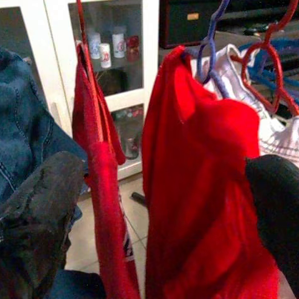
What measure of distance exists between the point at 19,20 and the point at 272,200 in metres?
0.80

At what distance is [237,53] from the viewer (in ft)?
0.93

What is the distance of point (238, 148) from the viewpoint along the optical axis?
0.18 meters

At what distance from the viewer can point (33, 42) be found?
70.5 centimetres

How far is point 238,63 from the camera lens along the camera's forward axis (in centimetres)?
28.7

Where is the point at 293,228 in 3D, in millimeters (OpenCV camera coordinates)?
(41, 23, 72)

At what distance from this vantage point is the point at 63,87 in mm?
806

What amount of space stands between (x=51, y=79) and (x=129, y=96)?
278 millimetres

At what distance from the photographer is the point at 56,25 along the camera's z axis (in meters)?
0.70

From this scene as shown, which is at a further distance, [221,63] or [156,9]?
[156,9]

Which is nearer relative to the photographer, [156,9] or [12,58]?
[12,58]

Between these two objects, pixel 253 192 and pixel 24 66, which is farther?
pixel 24 66

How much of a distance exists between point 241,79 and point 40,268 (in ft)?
0.89

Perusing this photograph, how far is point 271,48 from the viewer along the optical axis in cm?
22.7

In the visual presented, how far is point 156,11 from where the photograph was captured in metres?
0.82

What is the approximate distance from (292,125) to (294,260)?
15.0 centimetres

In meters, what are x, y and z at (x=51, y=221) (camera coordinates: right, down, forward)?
(-0.026, 0.019, 0.066)
